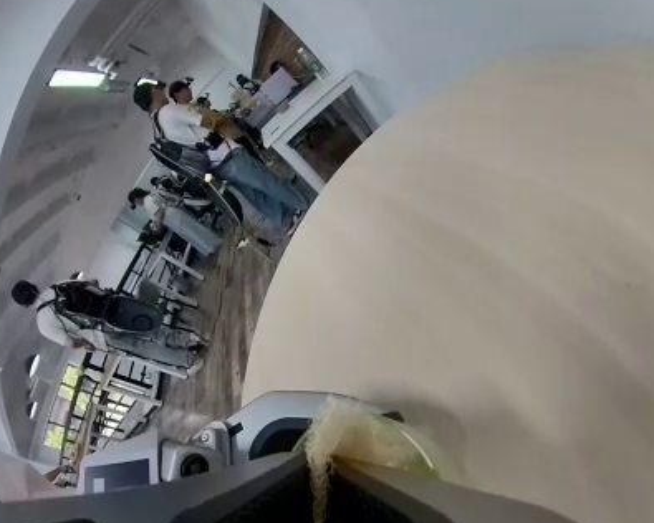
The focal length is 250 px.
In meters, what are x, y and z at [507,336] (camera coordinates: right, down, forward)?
(0.145, 0.053, 0.168)

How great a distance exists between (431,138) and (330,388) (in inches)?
15.93

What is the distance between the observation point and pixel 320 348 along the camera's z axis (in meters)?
0.284

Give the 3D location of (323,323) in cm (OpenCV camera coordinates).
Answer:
(-0.4, 7.7, 30.4)

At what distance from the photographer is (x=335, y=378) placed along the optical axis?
246 millimetres

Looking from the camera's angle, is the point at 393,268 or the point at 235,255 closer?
the point at 393,268

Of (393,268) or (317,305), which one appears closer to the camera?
(393,268)

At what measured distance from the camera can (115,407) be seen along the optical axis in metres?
2.770

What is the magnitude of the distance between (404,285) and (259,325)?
250mm

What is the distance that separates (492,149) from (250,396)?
1.552 feet

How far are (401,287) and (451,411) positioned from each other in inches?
5.37

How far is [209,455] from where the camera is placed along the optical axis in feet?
0.386

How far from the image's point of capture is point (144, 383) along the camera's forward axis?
286.5 centimetres

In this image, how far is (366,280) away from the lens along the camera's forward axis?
0.985 feet

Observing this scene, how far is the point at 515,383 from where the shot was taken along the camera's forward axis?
14.4 cm

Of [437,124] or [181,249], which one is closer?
[437,124]

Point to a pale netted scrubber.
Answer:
(325, 442)

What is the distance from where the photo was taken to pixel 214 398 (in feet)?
6.218
